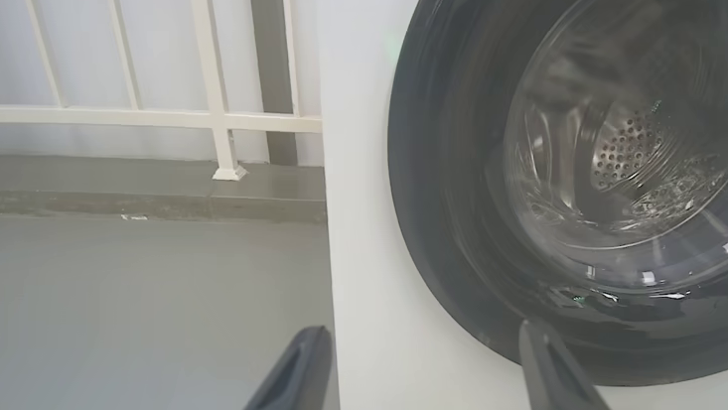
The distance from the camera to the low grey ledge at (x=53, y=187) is 116.1 cm.
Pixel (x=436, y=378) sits 51.6 cm from the camera.
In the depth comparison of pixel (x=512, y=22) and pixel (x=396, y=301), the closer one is pixel (x=512, y=22).
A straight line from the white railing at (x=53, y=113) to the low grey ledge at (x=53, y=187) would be 15.6 cm long.
